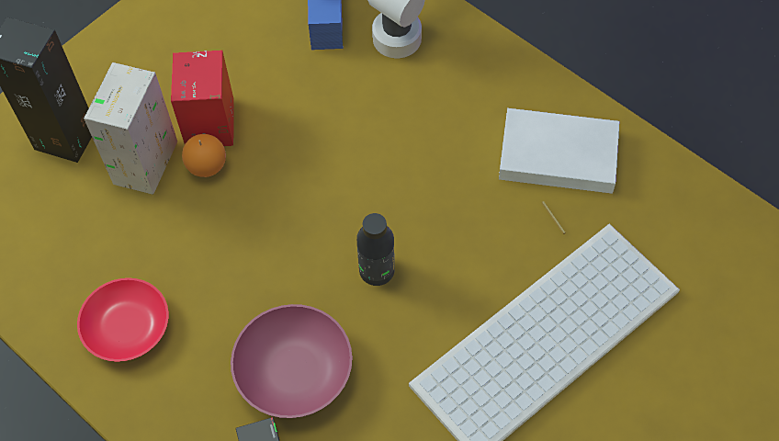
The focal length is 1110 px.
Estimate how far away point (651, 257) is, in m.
1.506
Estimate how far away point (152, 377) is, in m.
1.432
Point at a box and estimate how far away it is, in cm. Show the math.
Position in the image: (42, 89)
Edges: (9, 103), (74, 75)
Apparent span = √((74 - 9)² + (103 - 75)²) = 71 px
Real span ≈ 9.3 cm
Distance = focal length × real span / apparent span = 1110 × 9.3 / 71 = 145.4 cm
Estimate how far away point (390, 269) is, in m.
1.470
